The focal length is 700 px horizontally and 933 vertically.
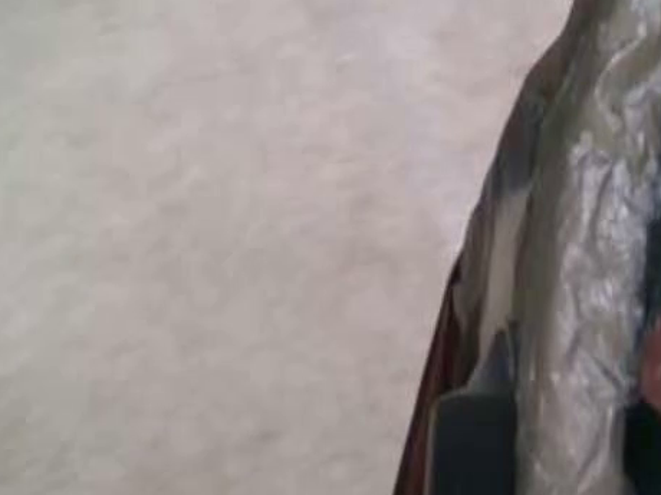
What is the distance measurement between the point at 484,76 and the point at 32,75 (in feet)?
1.306

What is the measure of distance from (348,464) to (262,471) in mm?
55

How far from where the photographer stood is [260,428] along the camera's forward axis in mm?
477

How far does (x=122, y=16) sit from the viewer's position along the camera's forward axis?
0.723m

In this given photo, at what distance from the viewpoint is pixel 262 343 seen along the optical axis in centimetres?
51.3

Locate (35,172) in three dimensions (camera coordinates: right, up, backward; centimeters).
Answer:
(-23.0, 4.2, -62.3)

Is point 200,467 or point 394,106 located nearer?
point 200,467

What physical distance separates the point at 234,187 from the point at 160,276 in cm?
8.3

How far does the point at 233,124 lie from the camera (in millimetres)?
634

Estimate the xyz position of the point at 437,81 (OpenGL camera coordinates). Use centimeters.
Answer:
(9.8, 11.3, -64.2)

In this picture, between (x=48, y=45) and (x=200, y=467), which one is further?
(x=48, y=45)

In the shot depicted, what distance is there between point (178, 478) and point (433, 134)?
0.973ft

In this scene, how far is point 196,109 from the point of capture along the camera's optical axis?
649 mm

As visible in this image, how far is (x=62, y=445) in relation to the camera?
489 mm

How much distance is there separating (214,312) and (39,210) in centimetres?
16.5

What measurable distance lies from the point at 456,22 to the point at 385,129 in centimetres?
13.4

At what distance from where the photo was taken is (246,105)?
64.6cm

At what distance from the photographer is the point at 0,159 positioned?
2.076 feet

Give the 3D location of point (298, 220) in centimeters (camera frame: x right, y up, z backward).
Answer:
(-2.3, 1.5, -57.1)

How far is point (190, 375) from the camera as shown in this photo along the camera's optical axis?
506mm
